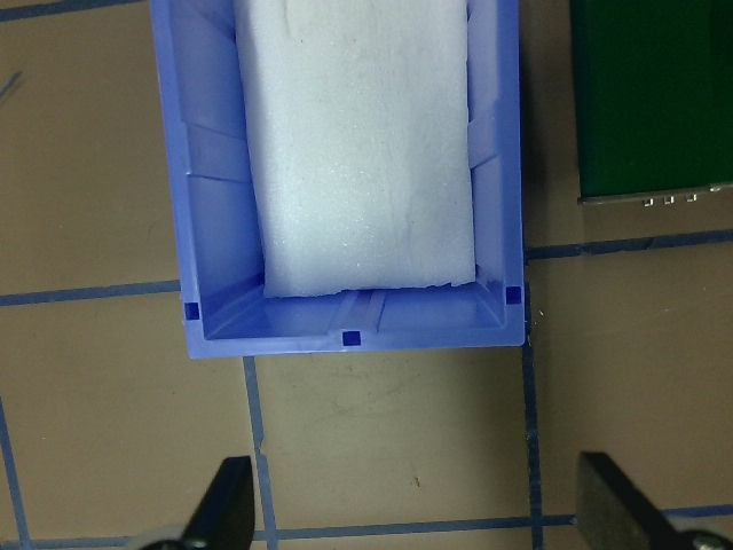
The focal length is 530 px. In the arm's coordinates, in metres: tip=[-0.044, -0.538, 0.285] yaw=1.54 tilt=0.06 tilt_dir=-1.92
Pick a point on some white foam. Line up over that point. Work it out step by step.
White foam: pixel (355, 83)
Where the gripper would land: (407, 348)
Offset right in the image ≈ -0.034 m
Offset up in the image ≈ 0.179 m
Image right, in the arm's axes = (cos(yaw), sin(yaw)) = (cos(1.54), sin(1.54)) = (0.031, 1.000)
Image up, in the arm's axes = (-sin(yaw), cos(yaw)) = (-1.000, 0.031)
Move = offset right × image right + offset up × image up = -0.034 × (0.031, 1.000) + 0.179 × (-1.000, 0.031) = (-0.180, -0.028) m
Goal = tip + move = (-0.044, -0.538) + (-0.180, -0.028) = (-0.224, -0.566) m
Length of the move = √((-0.180)² + (-0.028)²) = 0.182 m
Lined up before moving (within 0.02 m)? 0.182 ≥ 0.02, so no
